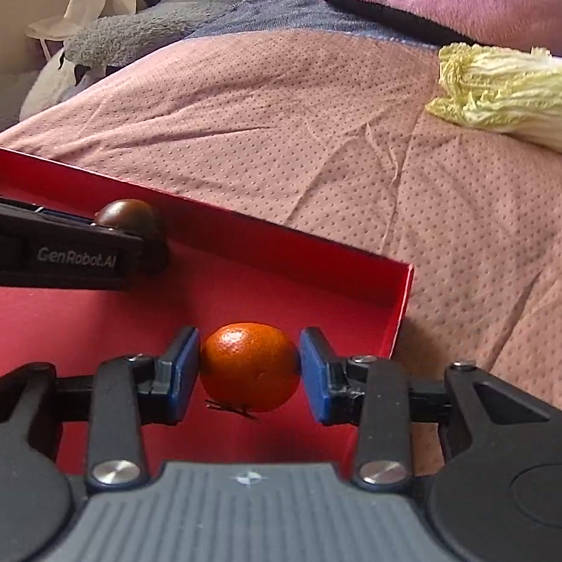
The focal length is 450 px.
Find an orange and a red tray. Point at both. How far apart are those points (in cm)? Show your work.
Orange: pixel (249, 361), depth ≈ 12.6 cm
Red tray: pixel (236, 269), depth ≈ 24.2 cm
Offset in the image plane ≈ 1.9 cm
Depth offset = 24.2 − 12.6 = 11.6 cm
Total distance = √(offset in the image plane² + depth offset²) = √(1.9² + 11.6²) = 11.8 cm
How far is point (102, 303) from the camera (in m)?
0.230
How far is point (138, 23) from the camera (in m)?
0.773
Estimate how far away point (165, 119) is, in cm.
35.1
